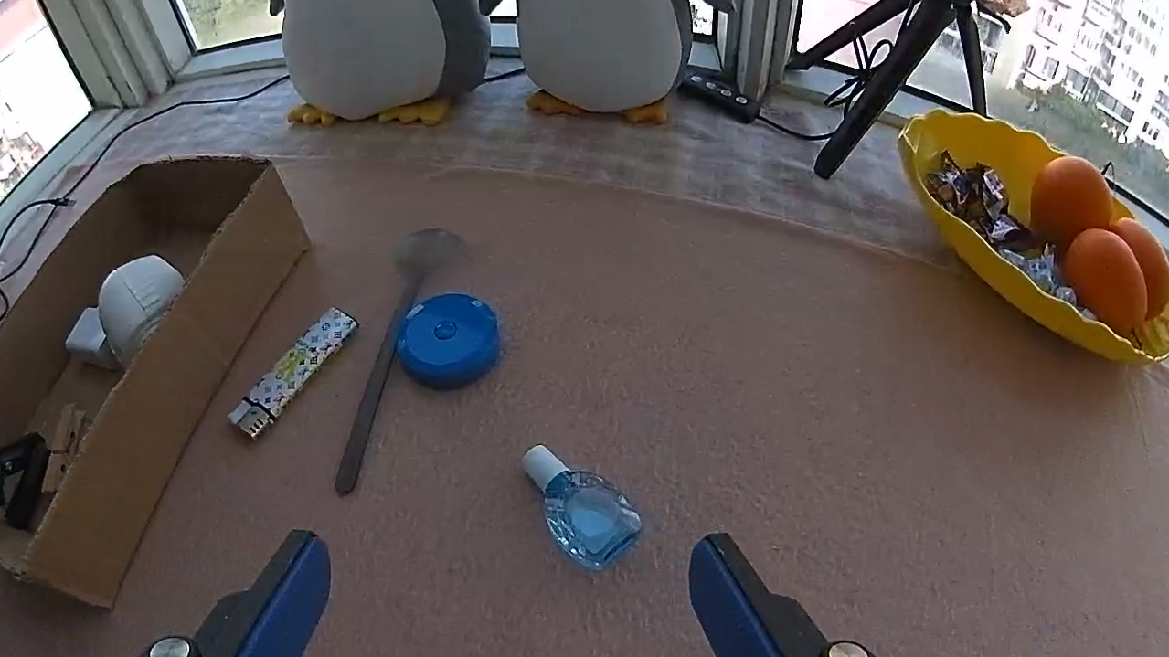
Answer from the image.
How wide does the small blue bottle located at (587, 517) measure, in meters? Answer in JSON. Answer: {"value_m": 0.029}
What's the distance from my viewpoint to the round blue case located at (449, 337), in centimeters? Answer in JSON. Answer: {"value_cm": 26.2}
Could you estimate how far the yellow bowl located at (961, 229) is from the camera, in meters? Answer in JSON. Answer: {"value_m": 0.223}
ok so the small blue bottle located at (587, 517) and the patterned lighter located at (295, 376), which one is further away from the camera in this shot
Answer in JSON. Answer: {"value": "patterned lighter"}
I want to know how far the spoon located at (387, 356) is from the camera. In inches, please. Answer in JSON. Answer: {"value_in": 10.8}
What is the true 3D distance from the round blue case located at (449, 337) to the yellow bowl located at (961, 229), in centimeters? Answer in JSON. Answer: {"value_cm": 28.2}
